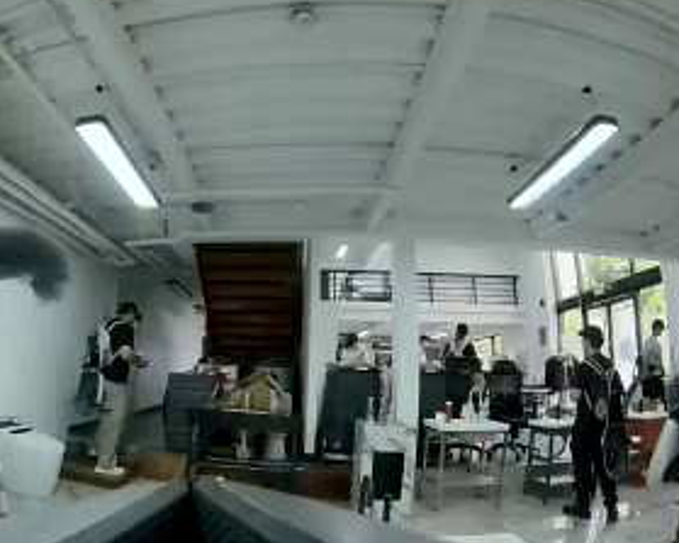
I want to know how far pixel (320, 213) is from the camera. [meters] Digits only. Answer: 3.823
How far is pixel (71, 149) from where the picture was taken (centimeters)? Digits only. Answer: 220.8
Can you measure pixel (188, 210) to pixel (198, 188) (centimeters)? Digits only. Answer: 47.2
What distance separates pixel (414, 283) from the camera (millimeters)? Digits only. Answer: 3829
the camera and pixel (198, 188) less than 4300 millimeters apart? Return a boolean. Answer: True
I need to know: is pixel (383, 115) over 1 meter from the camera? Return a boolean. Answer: True
